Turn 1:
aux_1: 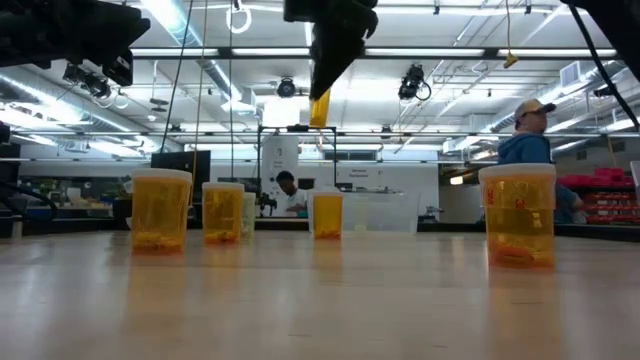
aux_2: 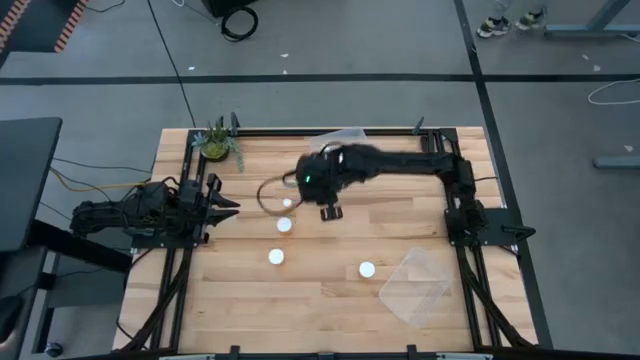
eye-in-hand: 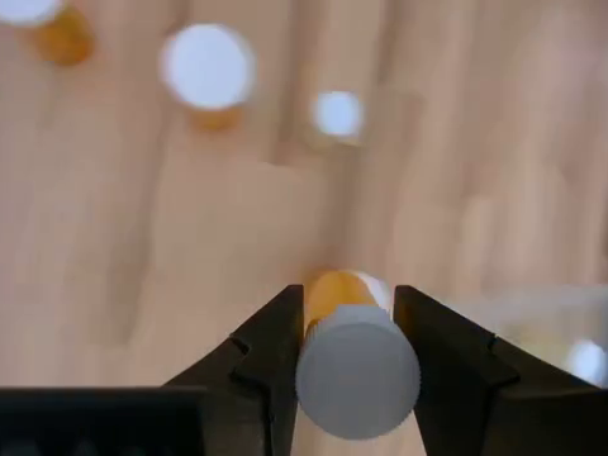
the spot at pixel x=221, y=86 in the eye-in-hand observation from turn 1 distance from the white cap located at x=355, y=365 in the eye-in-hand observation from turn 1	18.3 cm
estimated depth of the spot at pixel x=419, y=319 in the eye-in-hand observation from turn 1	8.5 cm
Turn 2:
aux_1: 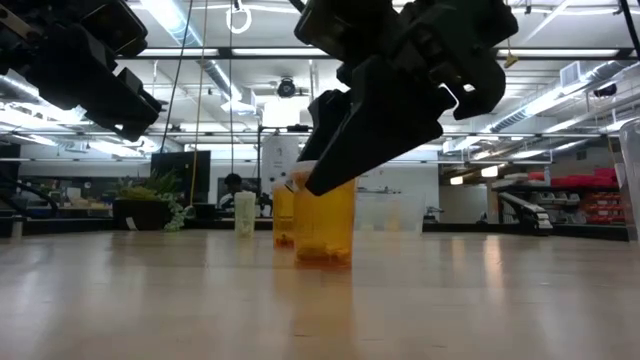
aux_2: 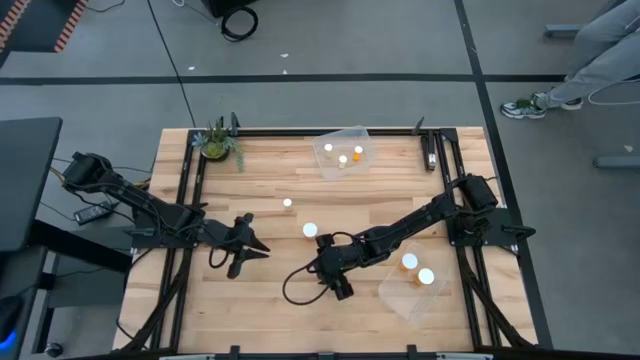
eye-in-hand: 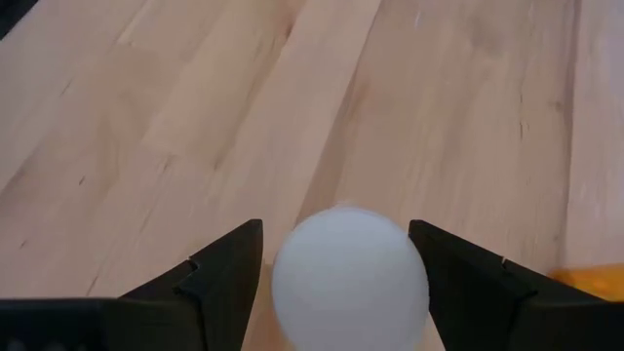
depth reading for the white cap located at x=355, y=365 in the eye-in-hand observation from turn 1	8.6 cm
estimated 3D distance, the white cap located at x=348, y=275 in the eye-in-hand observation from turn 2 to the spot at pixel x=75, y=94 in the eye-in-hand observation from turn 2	18.1 cm
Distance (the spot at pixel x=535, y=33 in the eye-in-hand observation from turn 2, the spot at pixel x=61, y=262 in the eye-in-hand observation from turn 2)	31.7 cm
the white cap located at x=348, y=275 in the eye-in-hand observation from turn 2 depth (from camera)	9.1 cm
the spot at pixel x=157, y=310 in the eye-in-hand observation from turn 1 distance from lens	28.0 cm
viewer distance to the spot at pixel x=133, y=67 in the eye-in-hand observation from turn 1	27.9 cm
